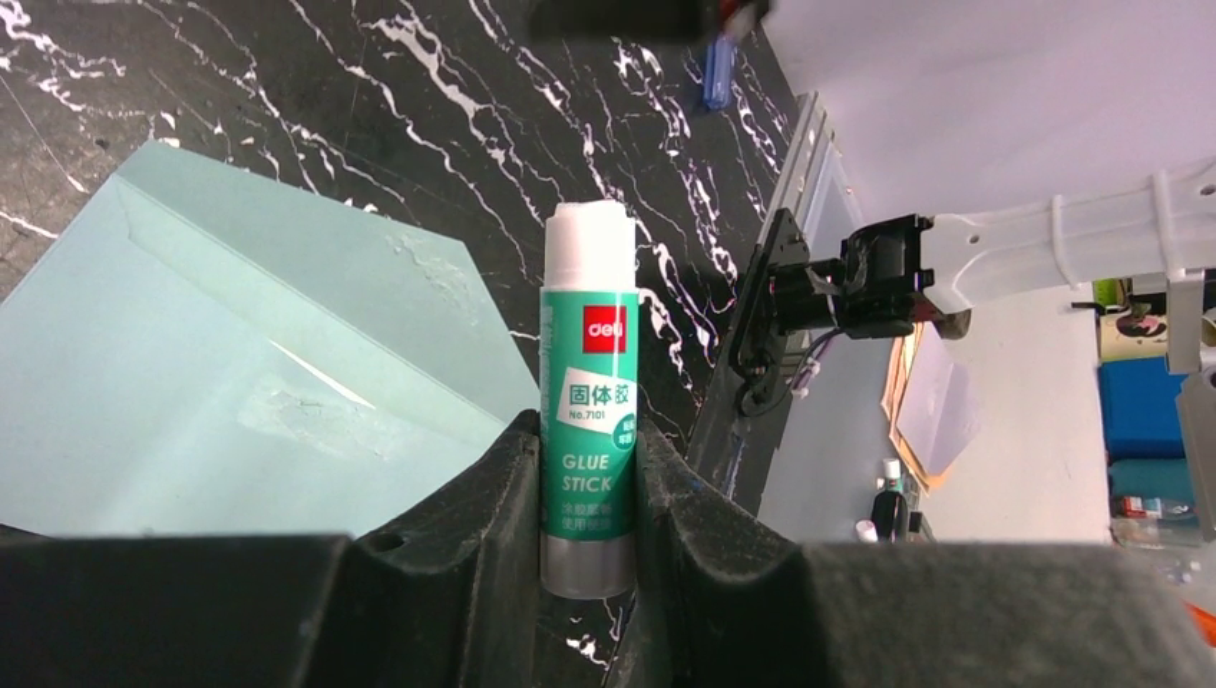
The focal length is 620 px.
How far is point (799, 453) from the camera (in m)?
0.612
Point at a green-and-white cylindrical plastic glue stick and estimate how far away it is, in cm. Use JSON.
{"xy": [588, 294], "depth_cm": 11.5}
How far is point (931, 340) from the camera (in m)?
0.957
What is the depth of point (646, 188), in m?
0.448
